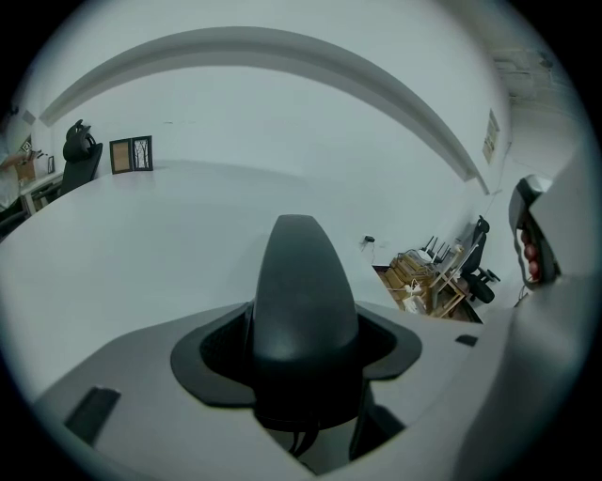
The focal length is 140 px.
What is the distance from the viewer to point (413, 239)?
1.157 metres

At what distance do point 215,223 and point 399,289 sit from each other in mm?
1450

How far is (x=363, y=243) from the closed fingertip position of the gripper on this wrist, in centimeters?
111.5

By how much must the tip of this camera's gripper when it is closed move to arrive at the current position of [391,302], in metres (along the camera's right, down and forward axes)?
(0.107, 0.028, 0.038)

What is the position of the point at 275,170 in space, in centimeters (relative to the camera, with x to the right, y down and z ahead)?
(-13.1, -36.6, 73.3)

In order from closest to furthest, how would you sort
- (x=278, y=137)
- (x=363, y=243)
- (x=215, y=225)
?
(x=215, y=225)
(x=278, y=137)
(x=363, y=243)

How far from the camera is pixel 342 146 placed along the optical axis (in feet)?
2.266

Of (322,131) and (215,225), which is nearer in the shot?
(215,225)

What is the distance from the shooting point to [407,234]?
3.651 ft

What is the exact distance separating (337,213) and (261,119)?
706mm

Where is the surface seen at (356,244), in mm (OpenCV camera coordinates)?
(468, 64, 1093)

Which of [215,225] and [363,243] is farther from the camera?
[363,243]

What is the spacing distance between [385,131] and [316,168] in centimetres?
49.2

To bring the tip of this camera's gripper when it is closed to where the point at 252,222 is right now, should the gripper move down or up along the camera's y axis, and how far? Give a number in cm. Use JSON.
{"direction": "up", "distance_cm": 7.8}

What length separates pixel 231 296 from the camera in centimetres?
11.1

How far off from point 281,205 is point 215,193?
16.2 centimetres

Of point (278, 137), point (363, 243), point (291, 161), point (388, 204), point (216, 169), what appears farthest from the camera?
point (363, 243)

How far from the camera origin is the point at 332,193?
841 millimetres

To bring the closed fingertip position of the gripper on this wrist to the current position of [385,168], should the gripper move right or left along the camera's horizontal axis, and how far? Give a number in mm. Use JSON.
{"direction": "right", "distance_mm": 548}

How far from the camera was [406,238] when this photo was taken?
1.136 metres

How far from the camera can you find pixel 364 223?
98.7 centimetres

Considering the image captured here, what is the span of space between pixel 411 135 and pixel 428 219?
79.7cm

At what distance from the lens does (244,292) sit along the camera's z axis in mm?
118

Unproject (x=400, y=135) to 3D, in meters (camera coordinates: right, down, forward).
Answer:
(0.636, -0.637, 0.663)

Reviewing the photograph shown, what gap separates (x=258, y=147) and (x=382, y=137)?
0.721 meters

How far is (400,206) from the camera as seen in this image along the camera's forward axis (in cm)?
94.4
